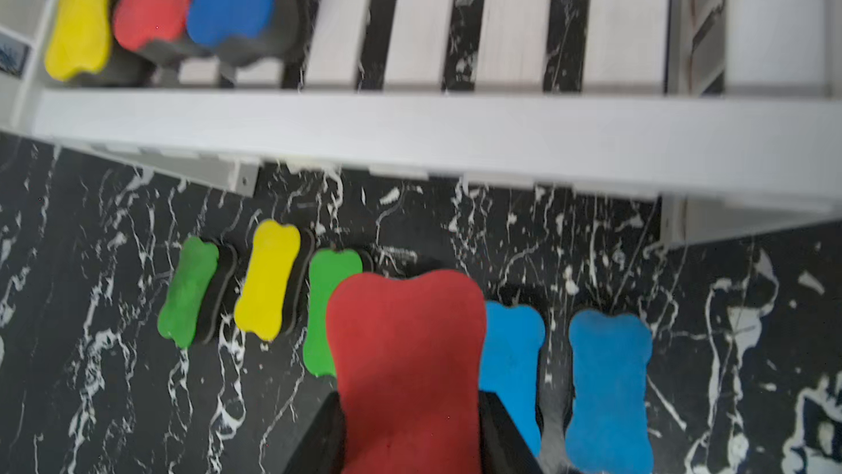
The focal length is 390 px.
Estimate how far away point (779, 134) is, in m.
0.083
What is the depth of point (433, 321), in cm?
8.7
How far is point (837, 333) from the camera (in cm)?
18.2
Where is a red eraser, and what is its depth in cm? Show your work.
Pixel: (406, 331)
Edge pixels: (340, 400), (477, 400)
Size in pixels = 477 - 340 = 137 px
True size: about 3.0 cm
Distance from the camera = focal length * true size / size in pixels = 390 * 3.0 / 137 = 8.5 cm
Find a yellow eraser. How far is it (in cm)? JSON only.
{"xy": [80, 48], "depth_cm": 15.4}
